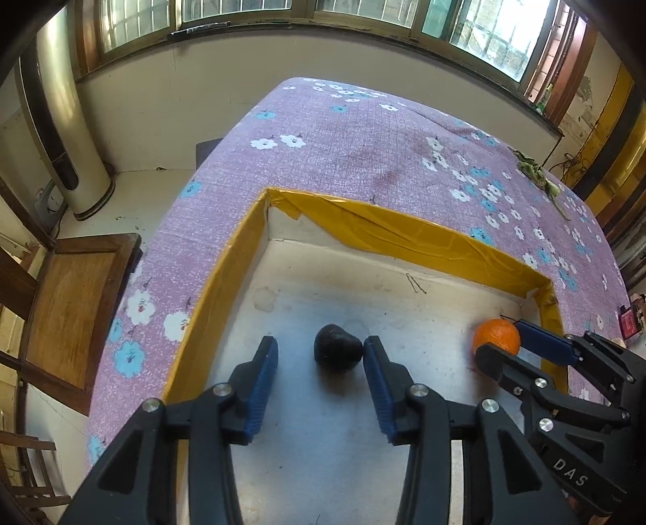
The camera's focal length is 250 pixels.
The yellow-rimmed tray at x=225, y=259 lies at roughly 11 cm from the camera.
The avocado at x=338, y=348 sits 12 cm from the camera.
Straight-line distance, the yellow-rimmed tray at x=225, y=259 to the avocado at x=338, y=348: 7 cm.
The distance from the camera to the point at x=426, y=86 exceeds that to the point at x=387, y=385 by 67 cm.
